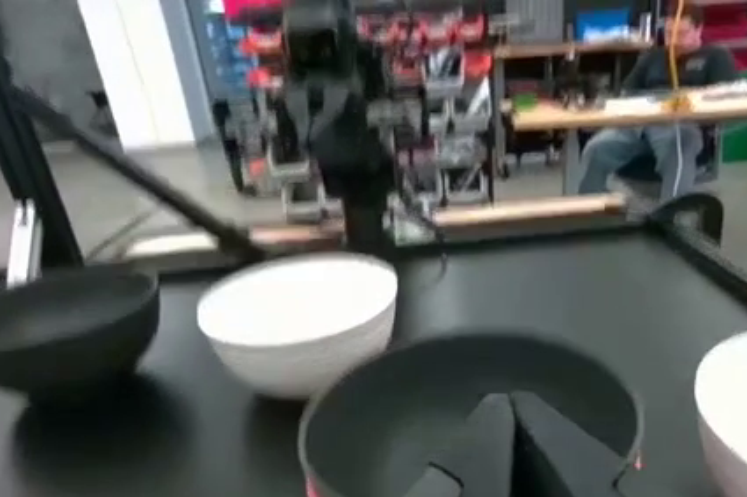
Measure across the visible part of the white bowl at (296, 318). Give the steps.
Real span ≈ 14.6 cm
Edge pixels: (225, 364), (384, 263)
Apparent span = √((384 - 225)² + (364 - 263)²) = 188 px
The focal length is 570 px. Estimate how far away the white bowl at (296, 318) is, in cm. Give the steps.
Depth = focal length × real span / apparent span = 570 × 14.6 / 188 = 44.3 cm
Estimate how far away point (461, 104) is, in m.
2.094
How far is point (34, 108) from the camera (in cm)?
57.3
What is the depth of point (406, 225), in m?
0.698
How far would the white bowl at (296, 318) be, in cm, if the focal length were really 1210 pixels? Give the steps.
Depth = focal length × real span / apparent span = 1210 × 14.6 / 188 = 94.0 cm
